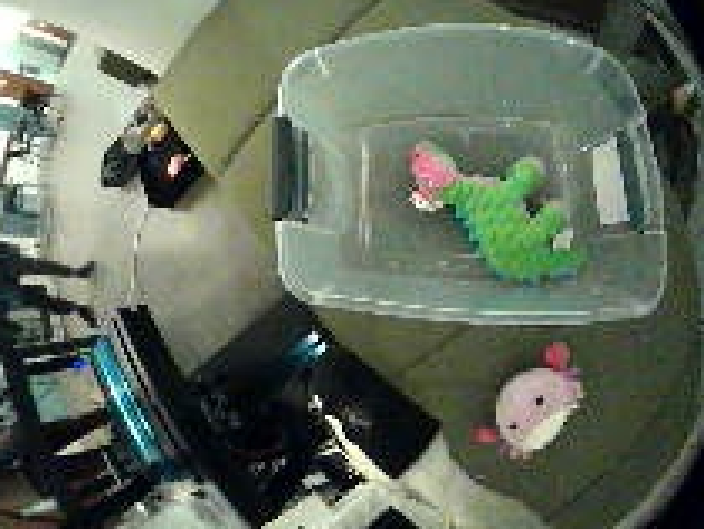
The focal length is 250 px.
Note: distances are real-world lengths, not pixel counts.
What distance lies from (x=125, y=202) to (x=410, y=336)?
2.022 meters

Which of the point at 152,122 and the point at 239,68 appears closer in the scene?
the point at 239,68

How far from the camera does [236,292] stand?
43.07 inches

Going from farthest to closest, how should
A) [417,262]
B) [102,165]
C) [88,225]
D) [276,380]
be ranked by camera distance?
[88,225]
[102,165]
[417,262]
[276,380]

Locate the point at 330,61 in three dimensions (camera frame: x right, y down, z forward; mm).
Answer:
(-11, -258, 269)

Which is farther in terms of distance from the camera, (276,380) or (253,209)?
(253,209)

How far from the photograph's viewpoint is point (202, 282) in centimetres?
114.0

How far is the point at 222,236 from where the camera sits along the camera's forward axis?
1102 mm

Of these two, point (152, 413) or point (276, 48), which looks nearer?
point (152, 413)

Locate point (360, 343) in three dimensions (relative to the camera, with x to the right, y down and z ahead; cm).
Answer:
(1.9, 14.0, 45.3)

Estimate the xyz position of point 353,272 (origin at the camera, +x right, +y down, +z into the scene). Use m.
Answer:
(0.003, 0.012, 0.379)

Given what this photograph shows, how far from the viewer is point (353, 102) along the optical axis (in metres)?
0.357

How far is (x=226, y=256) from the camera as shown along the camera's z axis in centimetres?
109.8

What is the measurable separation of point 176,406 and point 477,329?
1.466 ft

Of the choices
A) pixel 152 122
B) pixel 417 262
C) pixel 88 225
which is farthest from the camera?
pixel 88 225

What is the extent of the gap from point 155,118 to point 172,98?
741 millimetres

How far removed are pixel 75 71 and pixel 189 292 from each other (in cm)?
550.6

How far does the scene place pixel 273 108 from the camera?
1.597ft

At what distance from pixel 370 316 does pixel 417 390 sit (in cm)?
15.6

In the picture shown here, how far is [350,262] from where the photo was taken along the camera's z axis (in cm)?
41.2

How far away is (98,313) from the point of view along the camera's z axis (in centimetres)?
144.8

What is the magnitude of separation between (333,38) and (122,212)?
1.885m

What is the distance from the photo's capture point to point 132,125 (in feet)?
3.557
